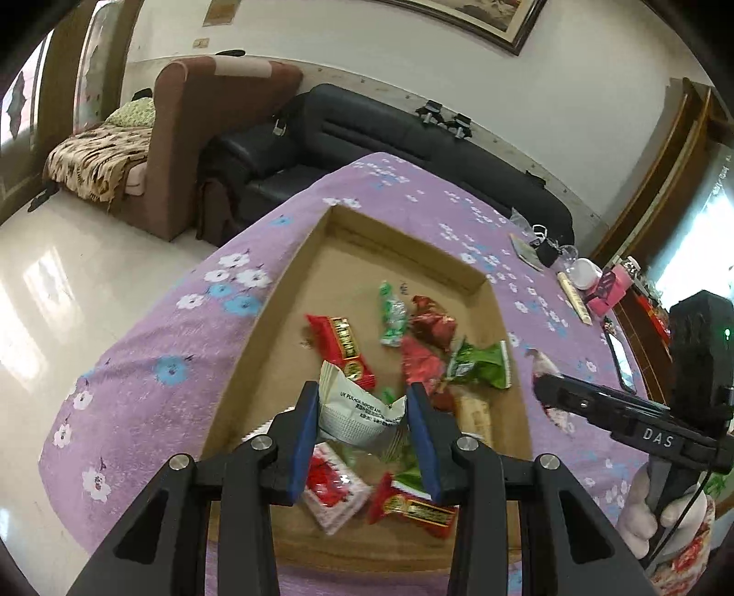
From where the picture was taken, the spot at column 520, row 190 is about 51.3 inches away.
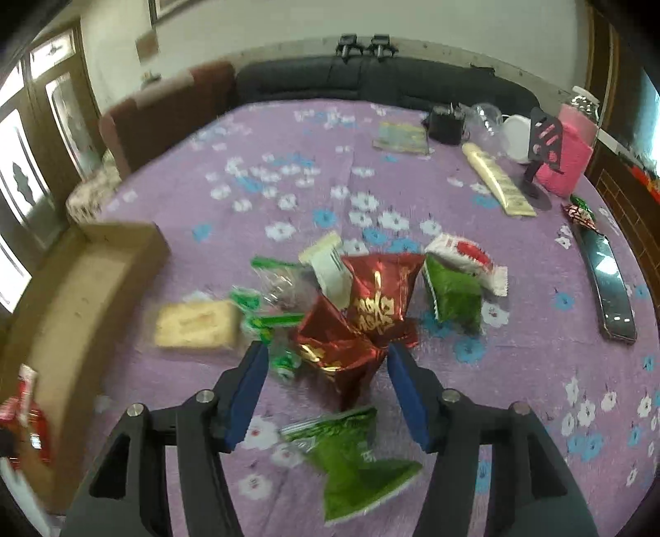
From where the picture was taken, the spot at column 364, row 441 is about 4.6 inches away.
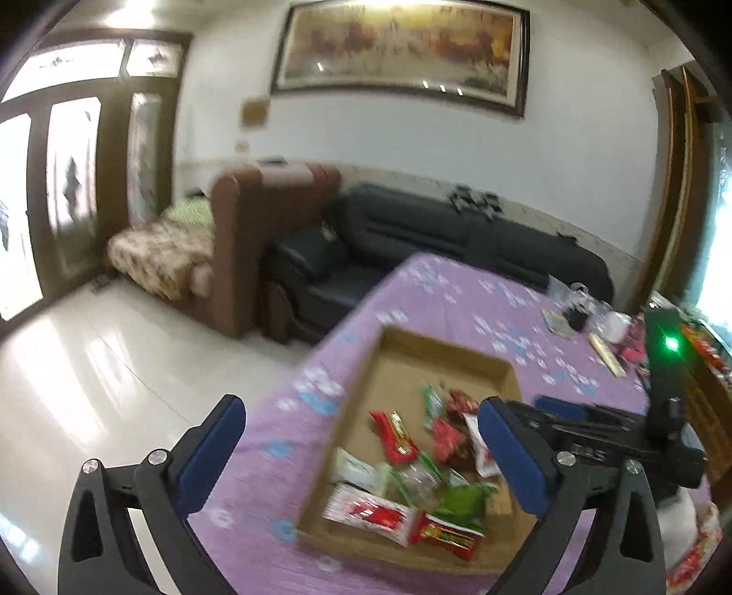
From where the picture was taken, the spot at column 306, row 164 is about 59.8 inches away.
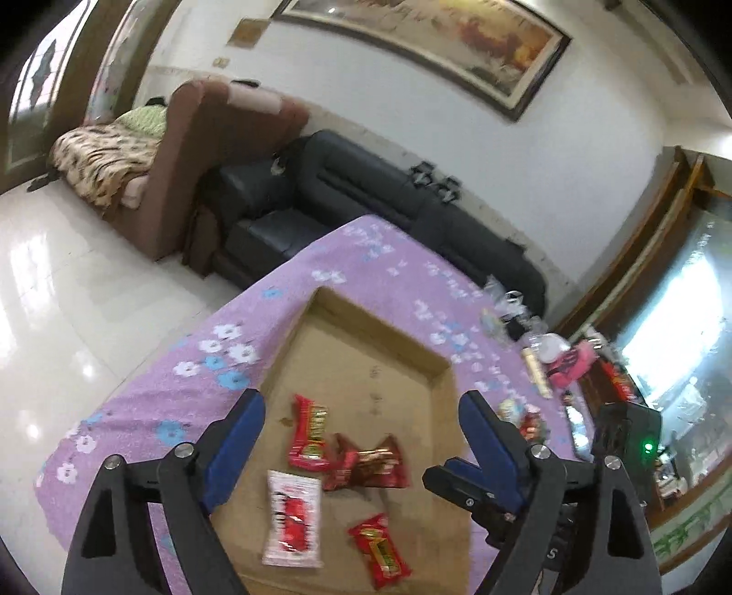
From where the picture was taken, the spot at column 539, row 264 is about 65.0 inches away.
